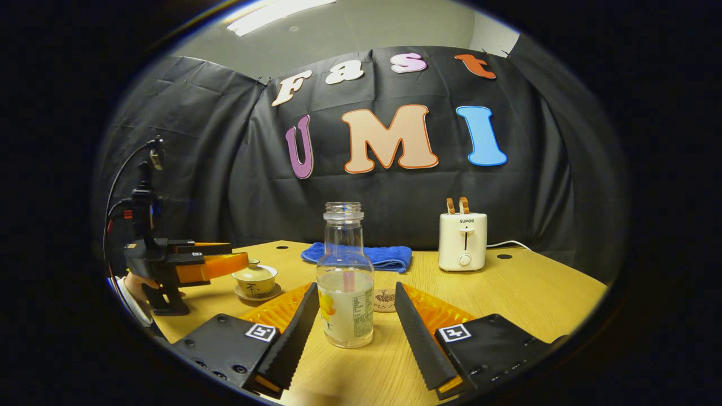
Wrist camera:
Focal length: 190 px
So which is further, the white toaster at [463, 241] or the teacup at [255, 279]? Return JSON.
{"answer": "white toaster"}
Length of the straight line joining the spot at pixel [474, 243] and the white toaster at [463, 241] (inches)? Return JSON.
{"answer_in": 1.3}
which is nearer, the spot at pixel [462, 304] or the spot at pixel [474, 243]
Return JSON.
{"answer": "spot at pixel [462, 304]"}
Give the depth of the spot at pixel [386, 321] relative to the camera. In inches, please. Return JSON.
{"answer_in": 8.6}
